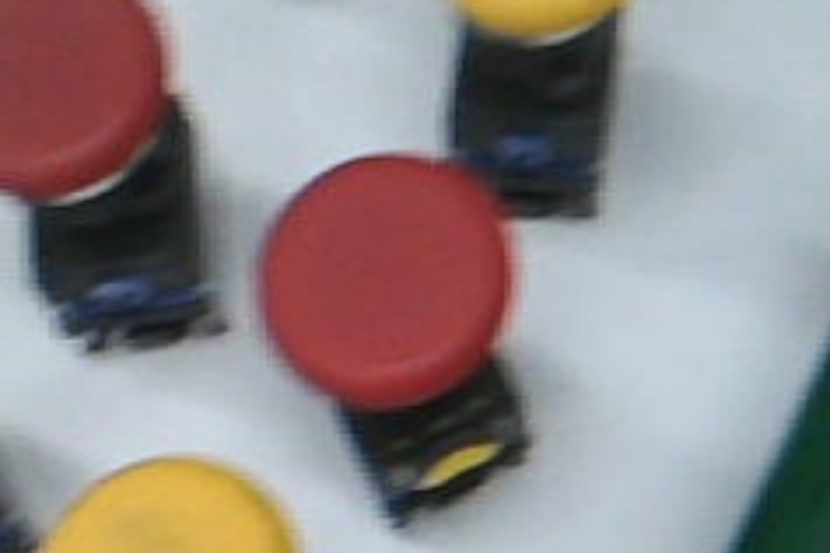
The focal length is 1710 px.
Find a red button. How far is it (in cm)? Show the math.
Location: (390, 257)
Edge pixels: (362, 158), (411, 405)
Apparent size = √((411 - 362)² + (405 - 158)²) = 252 px
True size ≈ 3.8 cm
Distance = focal length · true size / apparent size = 1710 · 3.8 / 252 = 25.8 cm
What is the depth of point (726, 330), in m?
0.32
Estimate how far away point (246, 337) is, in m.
0.33
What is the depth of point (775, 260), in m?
0.33
